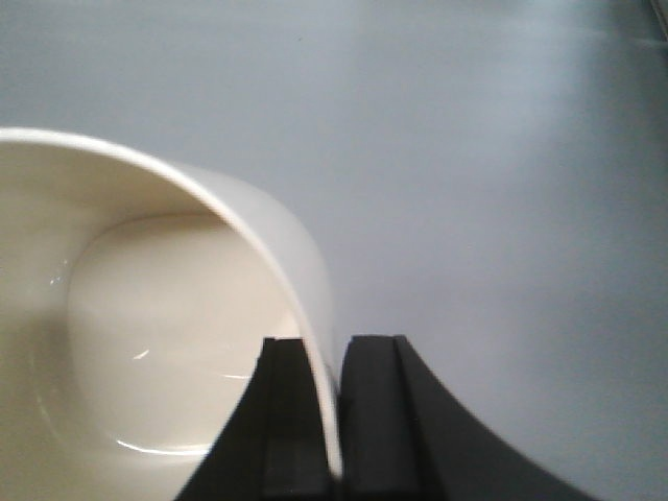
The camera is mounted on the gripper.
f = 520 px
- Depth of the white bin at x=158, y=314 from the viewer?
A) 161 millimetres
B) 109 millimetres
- A) 161 millimetres
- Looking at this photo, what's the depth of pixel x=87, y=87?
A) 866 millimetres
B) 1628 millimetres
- B) 1628 millimetres
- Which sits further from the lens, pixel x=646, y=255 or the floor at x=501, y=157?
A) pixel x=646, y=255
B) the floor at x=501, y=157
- B) the floor at x=501, y=157
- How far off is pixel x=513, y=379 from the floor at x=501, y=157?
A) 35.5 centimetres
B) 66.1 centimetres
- B) 66.1 centimetres
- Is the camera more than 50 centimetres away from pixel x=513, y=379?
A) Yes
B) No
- A) Yes
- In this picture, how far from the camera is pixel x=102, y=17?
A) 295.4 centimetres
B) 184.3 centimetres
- B) 184.3 centimetres
